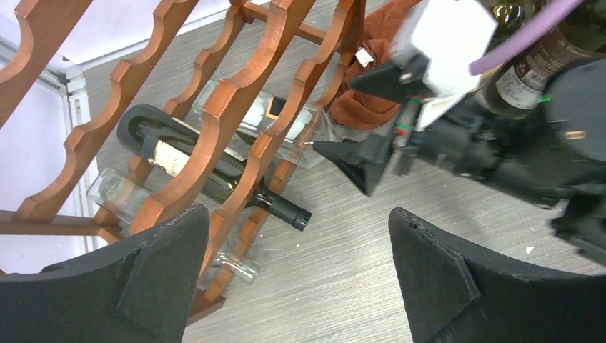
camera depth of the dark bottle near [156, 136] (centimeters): 42.1
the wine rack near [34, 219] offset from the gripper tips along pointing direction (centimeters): 10.2
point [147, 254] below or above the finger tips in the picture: below
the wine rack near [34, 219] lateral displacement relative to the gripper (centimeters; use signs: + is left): +30.5
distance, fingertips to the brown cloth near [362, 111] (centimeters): 32.3
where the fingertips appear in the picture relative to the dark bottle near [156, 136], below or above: below
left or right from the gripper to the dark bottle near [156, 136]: left
